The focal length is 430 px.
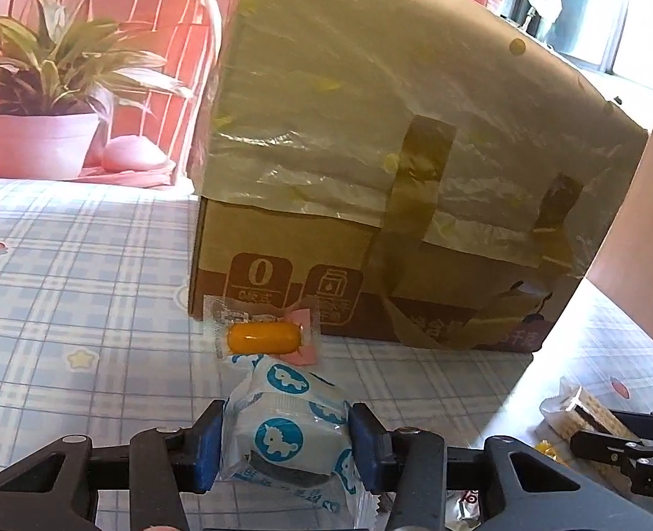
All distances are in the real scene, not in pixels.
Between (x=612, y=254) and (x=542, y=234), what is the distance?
0.478 m

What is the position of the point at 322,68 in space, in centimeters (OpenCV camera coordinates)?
(0.0, -9.4, 18.9)

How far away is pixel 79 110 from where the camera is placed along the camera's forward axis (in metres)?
0.420

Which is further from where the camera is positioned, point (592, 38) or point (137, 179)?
point (592, 38)

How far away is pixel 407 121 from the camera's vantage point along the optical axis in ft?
0.686

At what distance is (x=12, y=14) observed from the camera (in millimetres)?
310

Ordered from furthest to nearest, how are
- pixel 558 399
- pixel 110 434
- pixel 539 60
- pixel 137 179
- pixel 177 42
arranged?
pixel 137 179 → pixel 177 42 → pixel 558 399 → pixel 539 60 → pixel 110 434

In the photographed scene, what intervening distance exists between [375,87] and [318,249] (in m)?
0.095

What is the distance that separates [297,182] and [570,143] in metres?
0.175

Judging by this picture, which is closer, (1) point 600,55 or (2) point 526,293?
(2) point 526,293

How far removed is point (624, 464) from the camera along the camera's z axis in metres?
0.191

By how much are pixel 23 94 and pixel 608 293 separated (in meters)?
0.880

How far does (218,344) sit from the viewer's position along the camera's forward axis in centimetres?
24.4

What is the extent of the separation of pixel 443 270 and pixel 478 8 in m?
0.158

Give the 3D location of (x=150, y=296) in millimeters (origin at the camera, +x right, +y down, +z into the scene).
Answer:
(-114, 19, 261)

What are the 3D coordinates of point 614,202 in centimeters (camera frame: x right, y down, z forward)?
(22.0, -5.3, 26.9)

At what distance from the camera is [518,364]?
321 millimetres

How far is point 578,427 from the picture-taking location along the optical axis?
0.237 metres

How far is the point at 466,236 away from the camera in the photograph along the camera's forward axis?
25.3 centimetres

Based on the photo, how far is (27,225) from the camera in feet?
0.953

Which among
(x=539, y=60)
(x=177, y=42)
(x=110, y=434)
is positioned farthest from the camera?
(x=177, y=42)

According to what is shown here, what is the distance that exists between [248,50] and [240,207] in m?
0.082

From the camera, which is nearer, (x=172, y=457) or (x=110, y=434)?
(x=172, y=457)
